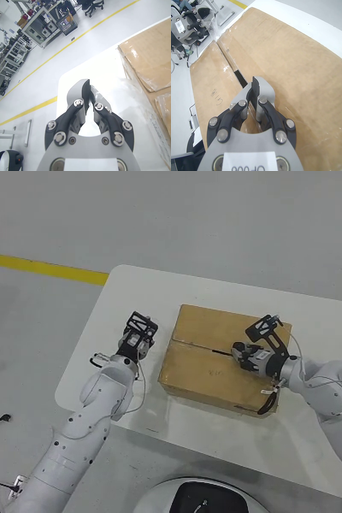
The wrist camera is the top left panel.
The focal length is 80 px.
Distance of the point at (116, 91) relative to the cardboard box at (163, 61)? (Unit: millimeters)
=> The distance is about 198 mm.
What's the 3D distance the white table at (93, 64) to the point at (21, 37)? (Unit: millimeters)
=> Approximately 6298 mm.
Checking: how far is the white table at (93, 64) from my camera right now? (Unit: millimeters)
=> It's about 424 mm away.
I want to know how far the point at (149, 70) is from the camera. (Unit: millimeters)
=> 113 mm or so.
Say the depth of the cardboard box at (163, 61). (Unit: millimeters)
=> Looks like 106 mm.
which is deeper the point at (69, 3) or the point at (21, 37)
=> The point at (21, 37) lies farther out.
Need depth of the point at (123, 20) from the camera. (Unit: millimeters)
=> I'd say 1404 mm.
